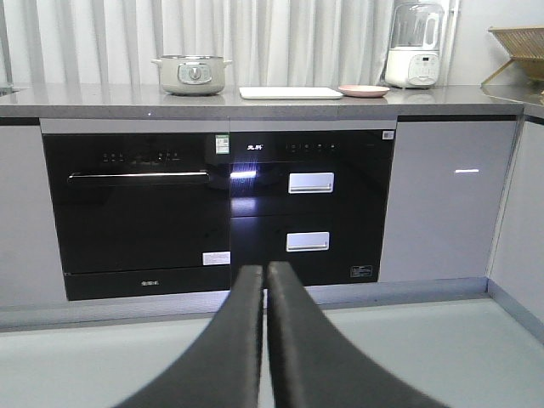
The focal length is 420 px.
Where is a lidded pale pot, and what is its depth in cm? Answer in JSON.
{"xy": [193, 75], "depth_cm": 150.1}
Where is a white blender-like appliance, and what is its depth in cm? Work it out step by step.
Location: (414, 48)
Opposite edges: (389, 44), (439, 47)
Size in pixels = √((439 - 389)² + (47 - 44)²) = 50 px
Real size ≈ 22.6 cm
Depth = focal length × real size / size in pixels = 420 × 22.6 / 50 = 189.8 cm
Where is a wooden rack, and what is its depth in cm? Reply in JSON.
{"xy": [519, 42], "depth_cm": 191.3}
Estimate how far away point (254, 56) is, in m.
1.920
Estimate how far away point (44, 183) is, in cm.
138.1
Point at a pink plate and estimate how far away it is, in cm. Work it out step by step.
Location: (363, 89)
Opposite edges: (339, 91), (388, 91)
Size in pixels = 388 - 339 = 49 px
Real size ≈ 17.9 cm
Depth = focal length × real size / size in pixels = 420 × 17.9 / 49 = 153.4 cm
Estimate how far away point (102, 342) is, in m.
1.502
